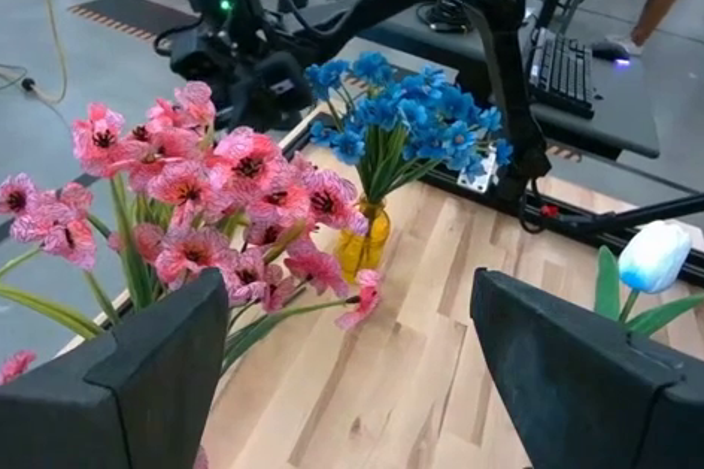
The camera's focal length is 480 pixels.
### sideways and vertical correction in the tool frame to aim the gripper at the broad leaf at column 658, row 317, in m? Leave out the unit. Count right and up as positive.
0.224, -0.125

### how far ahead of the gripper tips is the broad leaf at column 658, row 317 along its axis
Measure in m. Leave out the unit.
0.180

